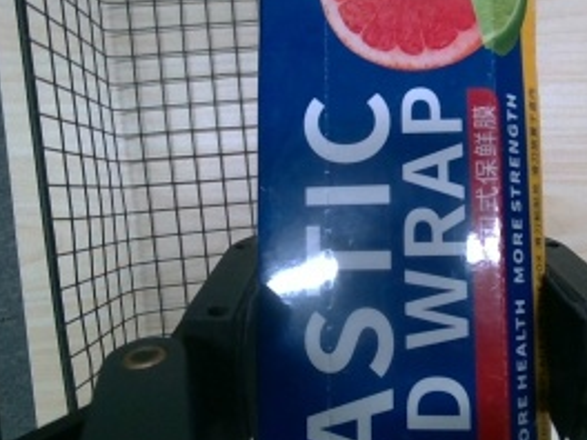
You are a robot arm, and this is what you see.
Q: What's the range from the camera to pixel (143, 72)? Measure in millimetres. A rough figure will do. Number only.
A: 253
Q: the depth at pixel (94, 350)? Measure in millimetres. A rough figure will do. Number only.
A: 264
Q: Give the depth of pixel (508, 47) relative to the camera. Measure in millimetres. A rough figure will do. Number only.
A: 71
